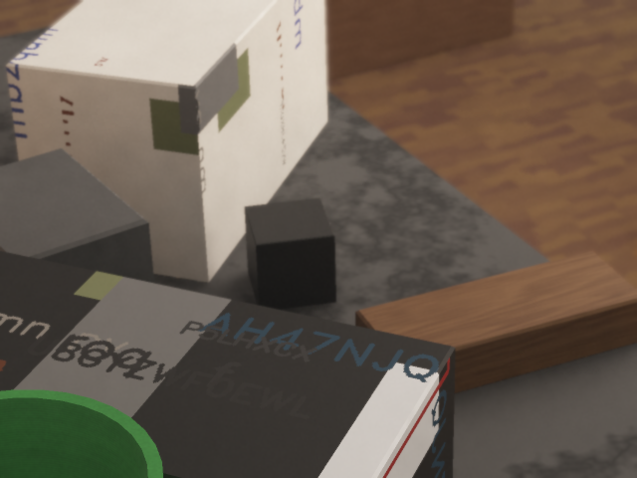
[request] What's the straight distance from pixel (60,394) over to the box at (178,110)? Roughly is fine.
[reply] about 192 mm
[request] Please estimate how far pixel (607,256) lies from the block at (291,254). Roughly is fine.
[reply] about 1760 mm
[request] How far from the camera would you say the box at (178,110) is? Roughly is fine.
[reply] about 517 mm
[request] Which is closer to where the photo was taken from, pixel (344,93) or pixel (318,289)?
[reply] pixel (318,289)
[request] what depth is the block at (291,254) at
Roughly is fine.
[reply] about 524 mm
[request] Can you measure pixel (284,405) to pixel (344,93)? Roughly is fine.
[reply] about 2368 mm
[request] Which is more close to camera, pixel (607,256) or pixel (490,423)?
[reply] pixel (490,423)
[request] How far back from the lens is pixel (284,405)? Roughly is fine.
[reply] about 364 mm
